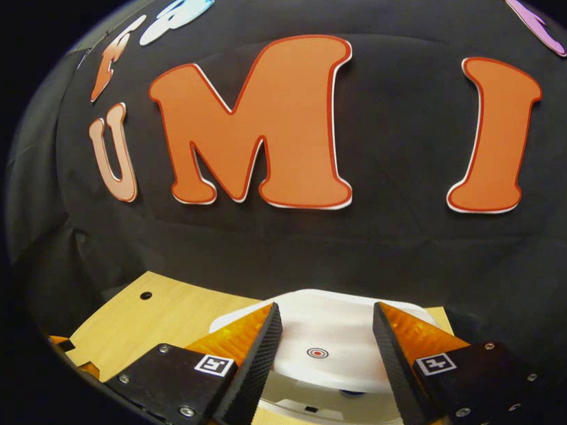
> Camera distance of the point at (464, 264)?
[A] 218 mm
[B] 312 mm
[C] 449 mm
B
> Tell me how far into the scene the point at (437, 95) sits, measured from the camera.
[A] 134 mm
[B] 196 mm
B
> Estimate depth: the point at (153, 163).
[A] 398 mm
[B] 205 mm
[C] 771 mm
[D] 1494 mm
A
